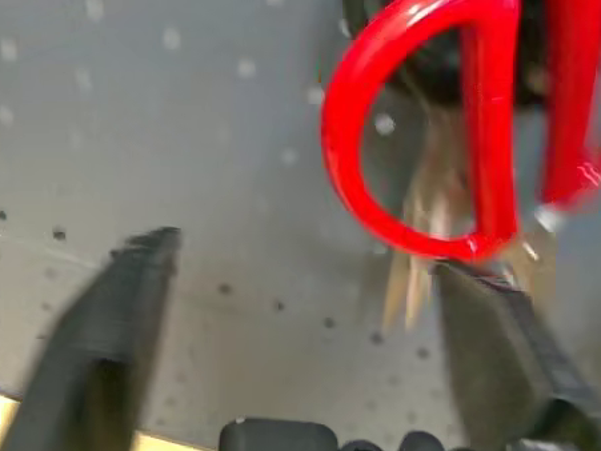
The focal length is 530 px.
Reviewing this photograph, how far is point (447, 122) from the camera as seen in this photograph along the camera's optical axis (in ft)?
0.503

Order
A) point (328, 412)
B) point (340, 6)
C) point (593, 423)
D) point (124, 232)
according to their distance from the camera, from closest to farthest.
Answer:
point (593, 423)
point (340, 6)
point (124, 232)
point (328, 412)

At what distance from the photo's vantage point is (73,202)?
0.646 feet

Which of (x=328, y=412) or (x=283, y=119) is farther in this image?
(x=328, y=412)

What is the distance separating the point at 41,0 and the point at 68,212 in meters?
0.080

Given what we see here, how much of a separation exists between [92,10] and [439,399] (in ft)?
0.771

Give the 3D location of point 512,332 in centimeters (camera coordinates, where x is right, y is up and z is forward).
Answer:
(3.8, -2.0, 9.7)

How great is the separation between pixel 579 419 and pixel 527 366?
0.039ft

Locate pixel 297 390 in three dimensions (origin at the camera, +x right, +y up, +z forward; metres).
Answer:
(-0.002, -0.086, 0.271)

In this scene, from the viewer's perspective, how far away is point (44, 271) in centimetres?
22.0

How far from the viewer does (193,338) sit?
0.246 meters

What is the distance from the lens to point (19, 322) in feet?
0.792

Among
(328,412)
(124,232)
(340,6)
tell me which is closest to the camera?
(340,6)

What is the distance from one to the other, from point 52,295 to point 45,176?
0.066m

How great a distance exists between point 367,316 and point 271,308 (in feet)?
0.140

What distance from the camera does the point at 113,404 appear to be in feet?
0.273

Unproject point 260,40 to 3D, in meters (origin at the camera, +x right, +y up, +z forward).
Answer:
(-0.012, 0.055, 0.157)

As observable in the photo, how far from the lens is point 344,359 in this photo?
254mm

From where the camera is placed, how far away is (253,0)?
5.91 inches

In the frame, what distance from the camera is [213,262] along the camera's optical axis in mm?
215

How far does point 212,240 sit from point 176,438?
0.158 m

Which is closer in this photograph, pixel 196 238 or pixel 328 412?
pixel 196 238

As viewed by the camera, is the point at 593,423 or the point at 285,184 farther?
the point at 285,184
